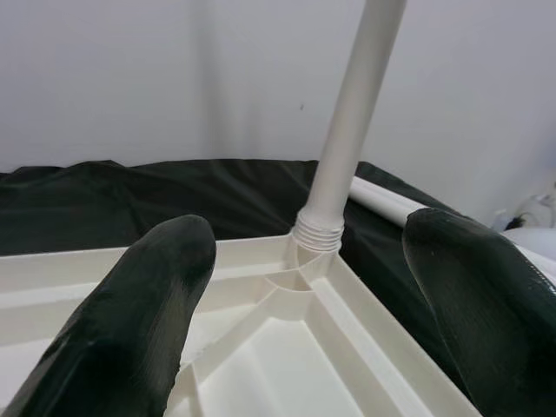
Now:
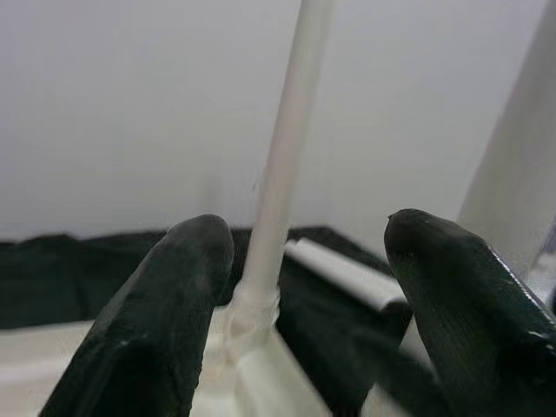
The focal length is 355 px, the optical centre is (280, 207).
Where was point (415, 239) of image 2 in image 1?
on the gripper
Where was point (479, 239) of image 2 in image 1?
on the gripper
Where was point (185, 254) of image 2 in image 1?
on the gripper
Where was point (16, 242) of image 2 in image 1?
[63, 167]
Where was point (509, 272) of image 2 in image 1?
on the gripper
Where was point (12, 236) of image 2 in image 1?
[60, 161]
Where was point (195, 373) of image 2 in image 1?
on the gripper
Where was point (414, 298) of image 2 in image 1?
on the gripper
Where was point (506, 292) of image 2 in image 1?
on the gripper
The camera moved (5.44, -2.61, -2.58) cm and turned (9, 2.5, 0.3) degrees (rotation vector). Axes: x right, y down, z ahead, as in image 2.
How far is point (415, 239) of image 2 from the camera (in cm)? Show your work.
In image 1: it moves with the camera, so can't triangulate
Depth by eye ≈ 8.7 cm
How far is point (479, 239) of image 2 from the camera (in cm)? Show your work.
In image 1: it moves with the camera, so can't triangulate
Depth by eye ≈ 7.6 cm
